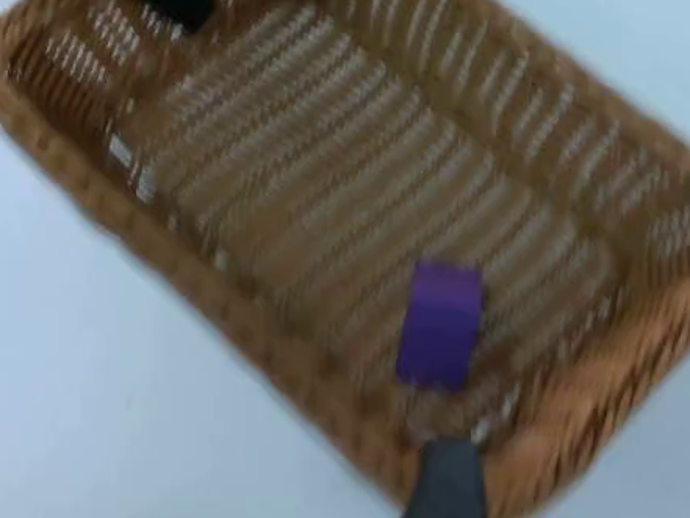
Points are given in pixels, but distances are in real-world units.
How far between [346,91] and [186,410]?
0.208m

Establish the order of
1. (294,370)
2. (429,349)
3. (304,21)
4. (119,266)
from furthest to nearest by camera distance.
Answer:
(304,21), (119,266), (429,349), (294,370)

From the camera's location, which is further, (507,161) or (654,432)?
(507,161)

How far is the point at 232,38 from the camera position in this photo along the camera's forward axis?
57.8 centimetres

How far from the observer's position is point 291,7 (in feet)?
1.930

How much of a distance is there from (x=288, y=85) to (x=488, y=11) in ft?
0.433

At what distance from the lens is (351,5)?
56.8 cm

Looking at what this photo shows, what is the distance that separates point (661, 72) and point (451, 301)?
9.18 inches

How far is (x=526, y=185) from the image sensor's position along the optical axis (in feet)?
1.773

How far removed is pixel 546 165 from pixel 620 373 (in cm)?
16.6

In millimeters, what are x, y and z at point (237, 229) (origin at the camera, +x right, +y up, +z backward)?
(-59, 16, -527)

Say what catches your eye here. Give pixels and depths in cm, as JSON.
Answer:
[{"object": "block", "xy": [440, 323], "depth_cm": 46.4}]

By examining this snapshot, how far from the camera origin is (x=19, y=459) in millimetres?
481

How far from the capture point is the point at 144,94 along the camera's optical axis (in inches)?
21.92

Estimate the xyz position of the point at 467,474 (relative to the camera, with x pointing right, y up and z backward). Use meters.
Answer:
(0.013, -0.024, -0.105)

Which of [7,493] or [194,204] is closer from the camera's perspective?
[7,493]

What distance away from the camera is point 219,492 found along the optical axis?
47.5 cm

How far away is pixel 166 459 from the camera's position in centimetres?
48.2
